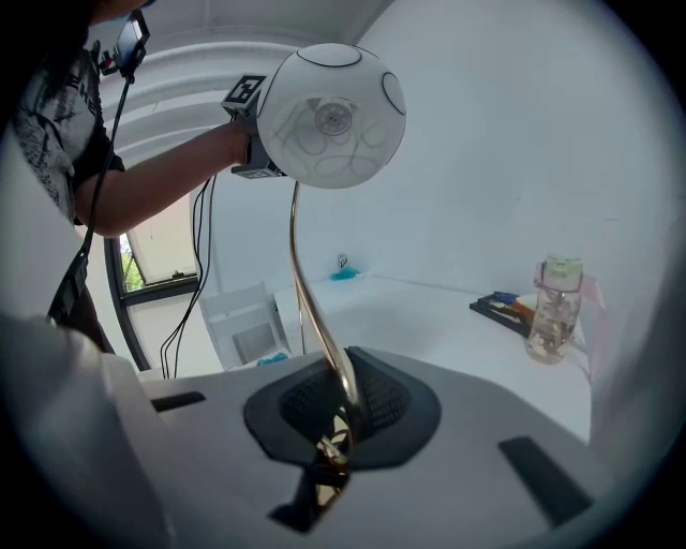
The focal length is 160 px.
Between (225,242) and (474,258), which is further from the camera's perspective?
(225,242)

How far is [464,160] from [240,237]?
1112 millimetres

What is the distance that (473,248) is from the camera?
477 mm

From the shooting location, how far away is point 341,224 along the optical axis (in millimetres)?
1101

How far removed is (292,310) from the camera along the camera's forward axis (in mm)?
598

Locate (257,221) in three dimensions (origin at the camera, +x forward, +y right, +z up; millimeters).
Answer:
(862, -515, 298)

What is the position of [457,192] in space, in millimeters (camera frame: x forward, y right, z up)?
(481, 402, 287)

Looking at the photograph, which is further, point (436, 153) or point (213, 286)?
point (213, 286)

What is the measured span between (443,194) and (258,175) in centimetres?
61.6

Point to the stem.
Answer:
[311,300]

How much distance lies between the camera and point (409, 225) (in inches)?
27.39

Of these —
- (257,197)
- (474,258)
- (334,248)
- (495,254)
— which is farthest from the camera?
(334,248)

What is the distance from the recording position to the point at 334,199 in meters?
1.065

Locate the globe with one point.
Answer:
[329, 102]

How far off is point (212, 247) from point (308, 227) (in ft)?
1.913

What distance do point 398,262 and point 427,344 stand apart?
0.551 metres

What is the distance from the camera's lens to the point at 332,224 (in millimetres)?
1078

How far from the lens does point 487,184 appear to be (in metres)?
0.383

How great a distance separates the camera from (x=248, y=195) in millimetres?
815
